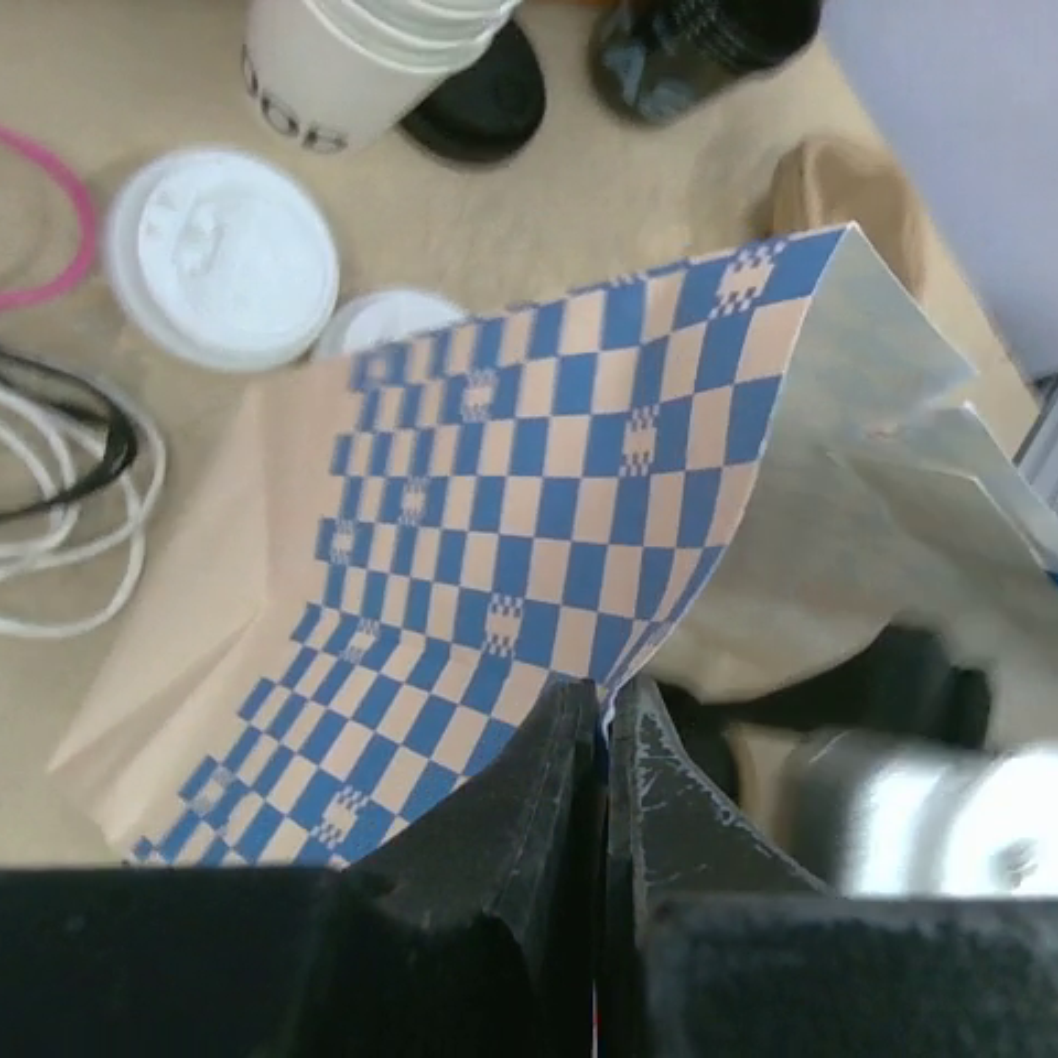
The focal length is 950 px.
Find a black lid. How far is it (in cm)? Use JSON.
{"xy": [474, 122], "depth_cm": 45.7}
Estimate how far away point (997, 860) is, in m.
0.111
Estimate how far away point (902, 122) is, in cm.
71.2
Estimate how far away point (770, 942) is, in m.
0.032
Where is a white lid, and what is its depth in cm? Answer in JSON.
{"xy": [217, 247], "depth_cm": 37.5}
